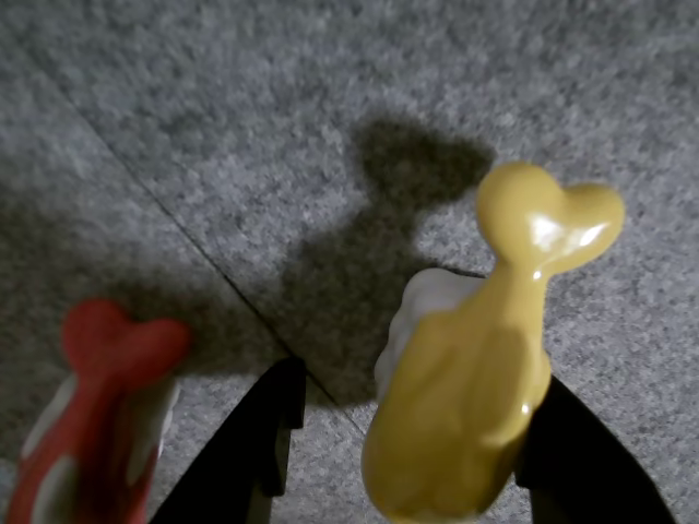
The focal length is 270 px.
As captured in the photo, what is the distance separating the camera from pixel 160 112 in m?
0.078

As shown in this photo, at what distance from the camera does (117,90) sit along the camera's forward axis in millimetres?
75

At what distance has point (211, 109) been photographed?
0.254ft

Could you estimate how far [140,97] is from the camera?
0.076m

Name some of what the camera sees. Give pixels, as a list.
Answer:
- egg sudhi (481, 372)

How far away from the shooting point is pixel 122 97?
0.076m
